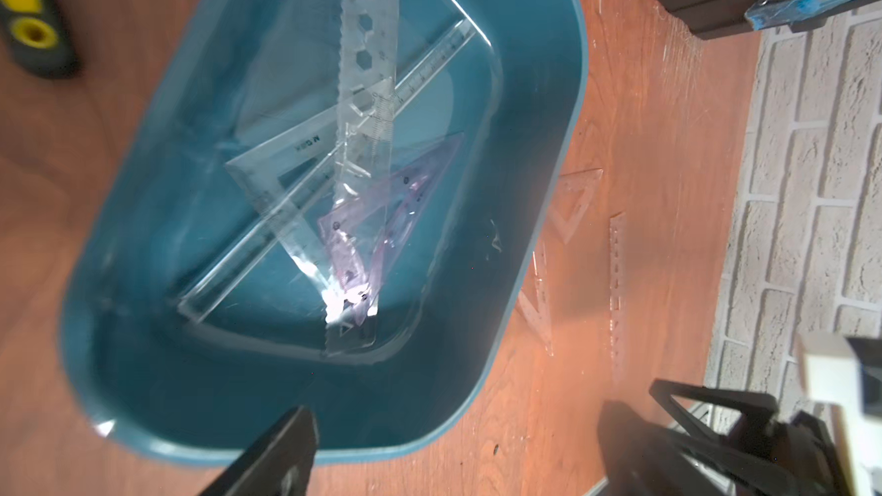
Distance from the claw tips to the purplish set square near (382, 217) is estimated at 13 centimeters.
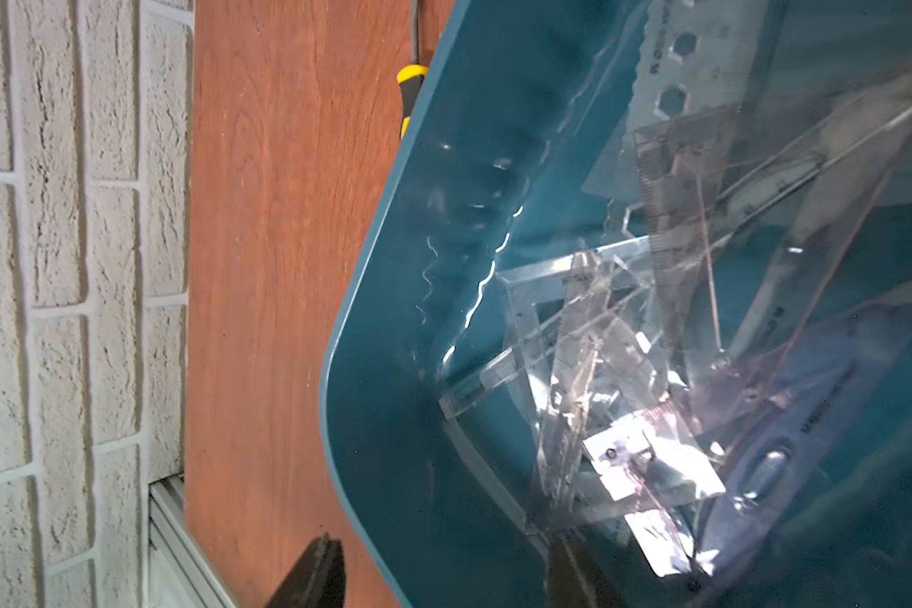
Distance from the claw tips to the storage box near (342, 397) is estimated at 11 centimeters.
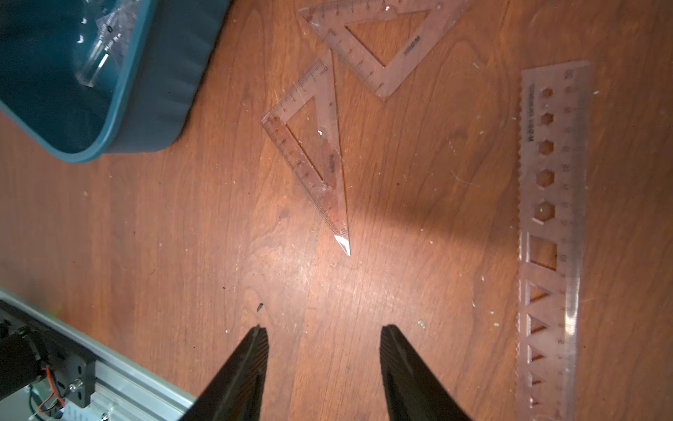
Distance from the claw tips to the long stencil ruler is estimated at 15 centimeters.
